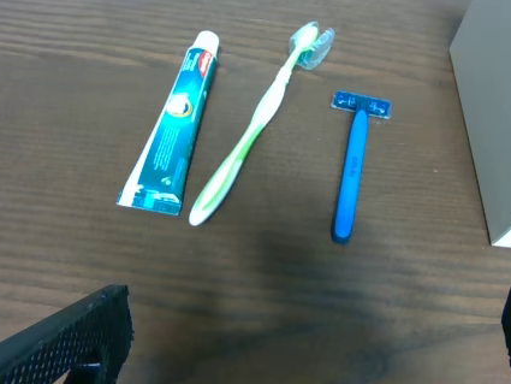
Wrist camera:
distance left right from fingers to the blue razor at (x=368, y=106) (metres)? 0.042 m to the right
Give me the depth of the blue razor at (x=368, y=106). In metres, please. 0.280 m
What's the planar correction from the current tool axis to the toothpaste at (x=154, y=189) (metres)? 0.087 m to the left, then 0.035 m down
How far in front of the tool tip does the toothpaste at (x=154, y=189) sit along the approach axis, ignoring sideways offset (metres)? 0.120 m
